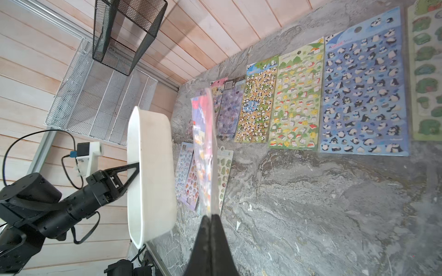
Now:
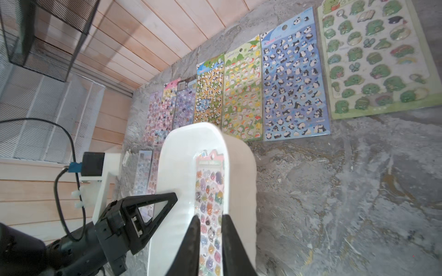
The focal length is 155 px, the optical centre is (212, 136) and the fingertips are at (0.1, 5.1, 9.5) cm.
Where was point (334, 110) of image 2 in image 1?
[417, 130]
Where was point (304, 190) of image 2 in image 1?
[364, 212]
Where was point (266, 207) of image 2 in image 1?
[314, 221]
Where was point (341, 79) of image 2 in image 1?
[432, 94]
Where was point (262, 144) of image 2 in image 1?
[315, 155]
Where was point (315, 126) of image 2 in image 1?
[387, 145]
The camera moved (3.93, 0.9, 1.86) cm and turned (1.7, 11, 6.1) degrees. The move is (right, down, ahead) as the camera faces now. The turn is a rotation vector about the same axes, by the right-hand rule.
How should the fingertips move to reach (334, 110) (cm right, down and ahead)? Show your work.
Match in image 1: (417, 130)
Lens distortion: small
Without the rotation = (417, 130) rotated by (-1.7, -11, -6.1) degrees = (350, 119)
Parallax in x = 350 - 334 = 16 px
Pixels from centre = 350 - 212 = 138 px
Depth = (focal length * move right - pixels from centre * move ahead) / parallax = (155 * 3.93 - 138 * 1.86) / 16 = (609.15 - 256.68) / 16 = 352.47 / 16 = 22.0 cm
Right of the camera: about 17.4 cm
Down from the camera: about -3.4 cm
Offset = (right, down, depth) - fingertips = (17.4, -3.4, 22.0) - (0.1, 5.1, 9.5) = (17.3, -8.5, 12.5) cm
Between the fingers? no
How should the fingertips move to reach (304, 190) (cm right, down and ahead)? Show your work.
Match in image 1: (364, 212)
Lens distortion: small
Without the rotation = (364, 212) rotated by (-1.7, -11, -6.1) degrees = (322, 193)
Parallax in x = 322 - 304 = 18 px
Pixels from centre = 322 - 212 = 110 px
Depth = (focal length * move right - pixels from centre * move ahead) / parallax = (155 * 3.93 - 110 * 1.86) / 18 = (609.15 - 204.6) / 18 = 404.55 / 18 = 22.5 cm
Right of the camera: about 13.5 cm
Down from the camera: about 7.3 cm
Offset = (right, down, depth) - fingertips = (13.5, 7.3, 22.5) - (0.1, 5.1, 9.5) = (13.4, 2.2, 13.0) cm
Between the fingers? no
